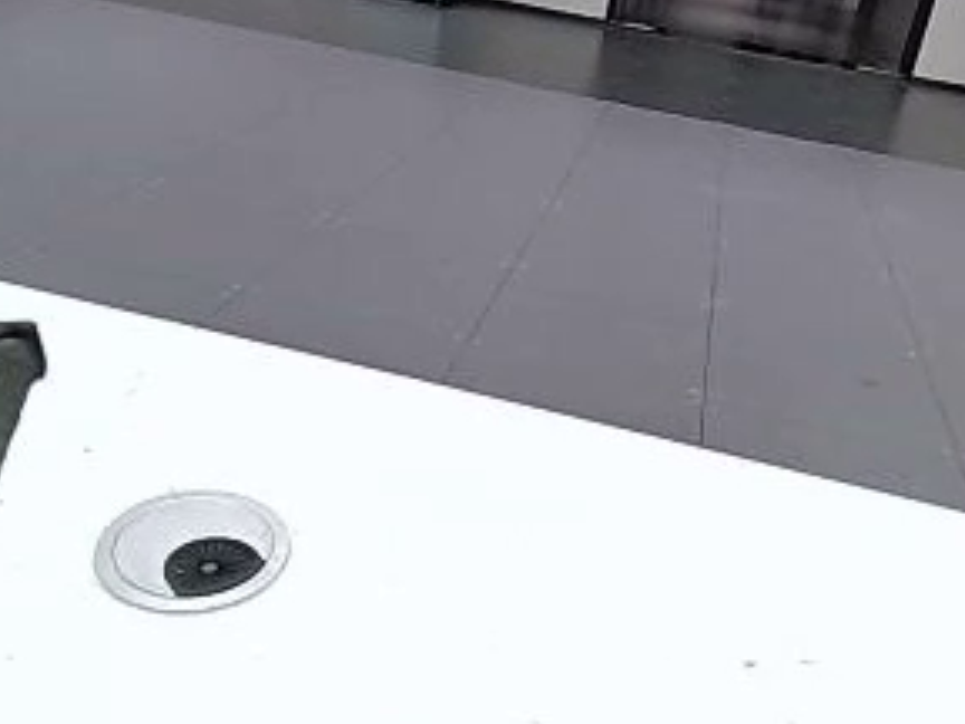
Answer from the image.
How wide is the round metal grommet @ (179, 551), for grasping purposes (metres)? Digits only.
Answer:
0.056
